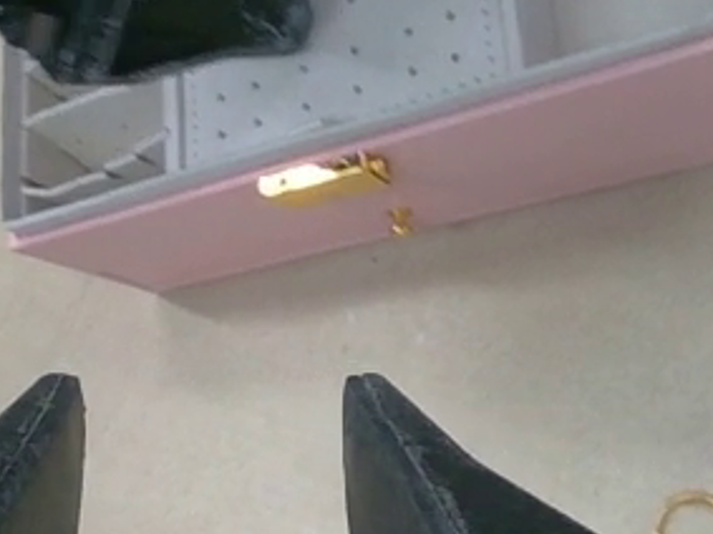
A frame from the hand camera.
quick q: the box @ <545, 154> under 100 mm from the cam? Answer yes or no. No
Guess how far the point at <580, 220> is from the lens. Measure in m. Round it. 0.34
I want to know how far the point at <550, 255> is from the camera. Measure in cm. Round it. 34
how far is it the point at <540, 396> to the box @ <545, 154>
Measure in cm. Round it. 8
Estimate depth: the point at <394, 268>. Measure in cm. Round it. 37
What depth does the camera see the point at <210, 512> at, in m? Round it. 0.38
